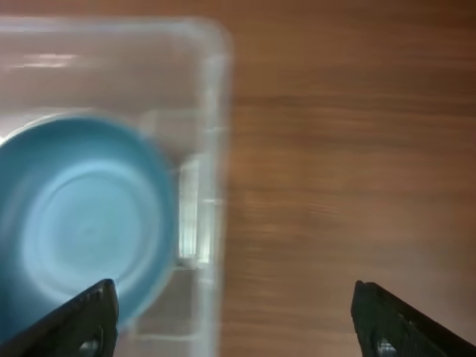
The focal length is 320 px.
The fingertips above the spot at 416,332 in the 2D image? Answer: yep
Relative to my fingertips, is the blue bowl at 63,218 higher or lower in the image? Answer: higher
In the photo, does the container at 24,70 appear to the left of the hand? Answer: yep
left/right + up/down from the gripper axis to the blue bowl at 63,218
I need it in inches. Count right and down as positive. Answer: -7.2, 4.0
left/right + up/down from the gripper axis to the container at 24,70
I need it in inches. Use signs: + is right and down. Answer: -9.5, -1.3
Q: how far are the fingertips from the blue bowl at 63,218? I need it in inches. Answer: 11.5
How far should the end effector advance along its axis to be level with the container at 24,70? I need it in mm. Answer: 290
